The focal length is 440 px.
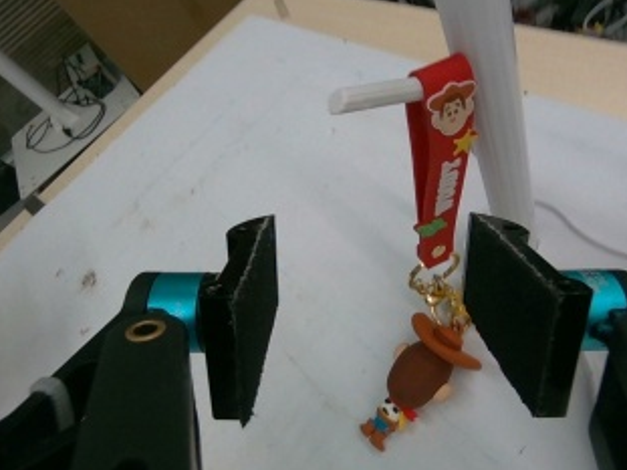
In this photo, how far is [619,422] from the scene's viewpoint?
63 mm

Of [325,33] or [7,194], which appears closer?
[325,33]

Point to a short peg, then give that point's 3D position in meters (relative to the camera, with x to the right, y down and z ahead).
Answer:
[373,93], at (0.017, -0.040, 0.122)

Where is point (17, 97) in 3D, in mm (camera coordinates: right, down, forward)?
(-1486, -689, 2226)

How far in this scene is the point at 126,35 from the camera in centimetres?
160.0

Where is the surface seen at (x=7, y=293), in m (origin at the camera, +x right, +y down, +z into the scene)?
(-0.319, 0.061, 0.463)

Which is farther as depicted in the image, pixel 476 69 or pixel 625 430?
pixel 476 69

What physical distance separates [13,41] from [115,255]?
7.413 feet

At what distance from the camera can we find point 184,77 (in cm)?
54.3

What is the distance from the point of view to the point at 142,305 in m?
0.076

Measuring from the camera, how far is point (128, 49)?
164.0 cm

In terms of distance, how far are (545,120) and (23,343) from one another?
46.9 cm

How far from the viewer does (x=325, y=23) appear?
0.467 meters

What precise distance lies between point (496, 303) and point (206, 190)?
344 mm

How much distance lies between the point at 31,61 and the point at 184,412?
2585 mm

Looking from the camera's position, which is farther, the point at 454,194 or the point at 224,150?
the point at 224,150

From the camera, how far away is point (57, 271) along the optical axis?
17.46 inches

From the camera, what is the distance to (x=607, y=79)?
0.290 metres

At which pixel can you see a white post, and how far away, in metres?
(488, 103), 0.146 metres
